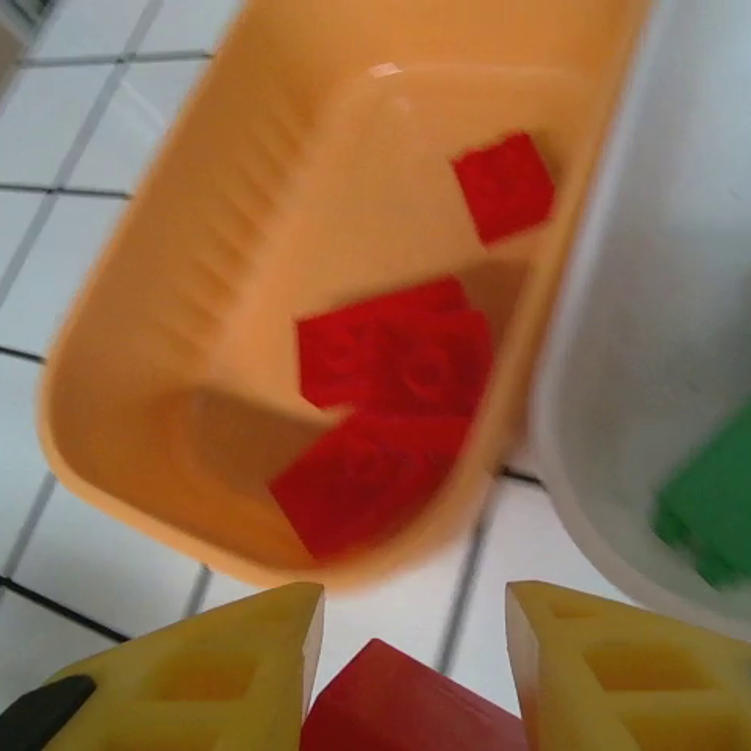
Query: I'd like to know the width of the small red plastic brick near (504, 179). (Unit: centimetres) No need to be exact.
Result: 3 centimetres
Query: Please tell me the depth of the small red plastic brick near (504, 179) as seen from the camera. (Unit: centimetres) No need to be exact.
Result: 23 centimetres
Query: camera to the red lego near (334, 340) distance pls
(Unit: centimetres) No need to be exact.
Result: 23 centimetres
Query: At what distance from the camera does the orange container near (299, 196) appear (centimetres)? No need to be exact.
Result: 29 centimetres
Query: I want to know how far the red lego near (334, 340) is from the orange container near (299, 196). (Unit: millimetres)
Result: 98 millimetres
